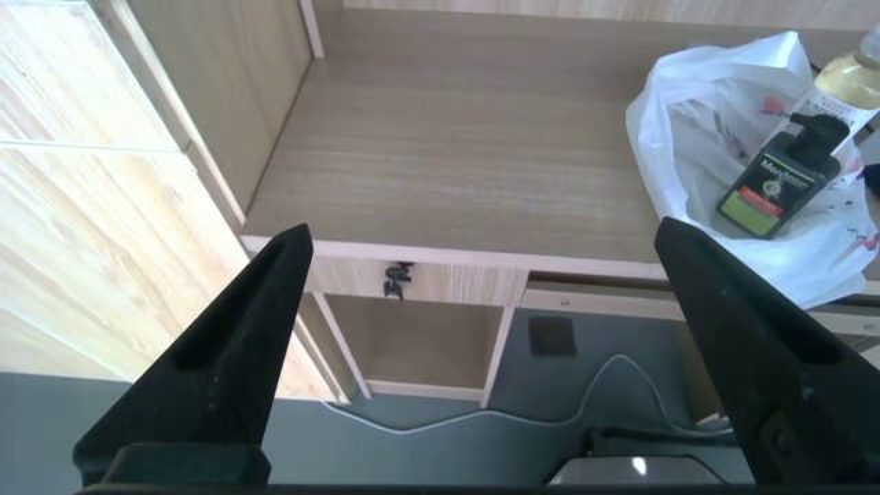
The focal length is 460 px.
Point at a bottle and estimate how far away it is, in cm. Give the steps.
Pixel: (792, 169)
Opposite edges: (762, 150), (812, 196)
Apparent span = √((812 − 762)² + (196 − 150)²) = 68 px
Actual span ≈ 6.2 cm
Distance from the camera = focal length × actual span ÷ apparent span = 460 × 6.2 ÷ 68 = 41.9 cm
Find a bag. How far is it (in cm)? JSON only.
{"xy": [707, 110], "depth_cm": 58.6}
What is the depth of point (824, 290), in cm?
41.3
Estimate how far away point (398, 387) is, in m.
1.02
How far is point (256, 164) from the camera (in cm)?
51.4
